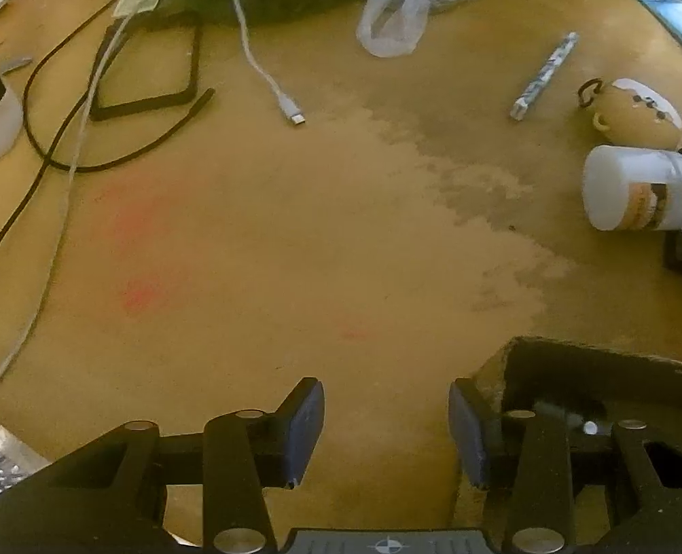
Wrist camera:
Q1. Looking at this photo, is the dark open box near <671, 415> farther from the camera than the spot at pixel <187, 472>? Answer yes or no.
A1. yes

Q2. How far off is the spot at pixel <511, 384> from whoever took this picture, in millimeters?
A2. Looks like 216 millimeters.

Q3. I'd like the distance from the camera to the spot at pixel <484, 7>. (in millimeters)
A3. It's roughly 392 millimeters from the lens.

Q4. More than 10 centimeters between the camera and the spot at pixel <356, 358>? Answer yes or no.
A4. yes

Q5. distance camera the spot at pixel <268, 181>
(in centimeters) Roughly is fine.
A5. Around 31 centimeters.

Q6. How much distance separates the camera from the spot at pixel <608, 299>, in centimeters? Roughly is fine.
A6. It's about 29 centimeters away.

